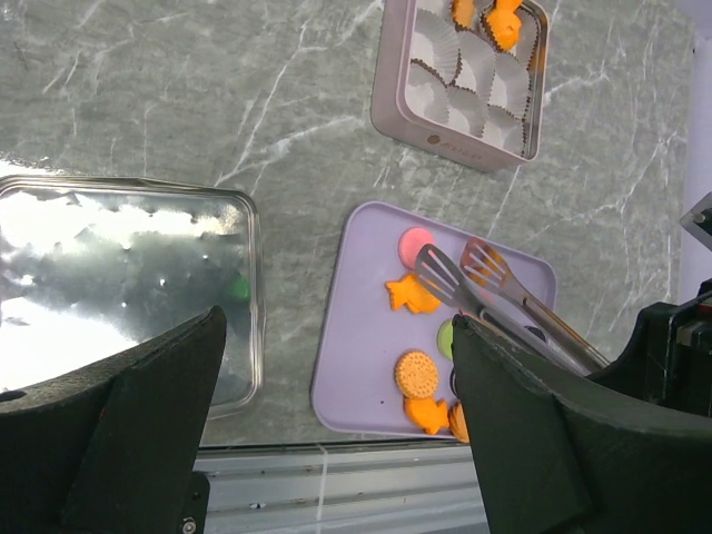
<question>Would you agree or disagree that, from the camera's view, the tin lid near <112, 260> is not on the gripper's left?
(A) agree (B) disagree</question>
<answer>(B) disagree</answer>
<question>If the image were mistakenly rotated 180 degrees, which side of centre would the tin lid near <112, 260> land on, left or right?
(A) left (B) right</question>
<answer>(B) right</answer>
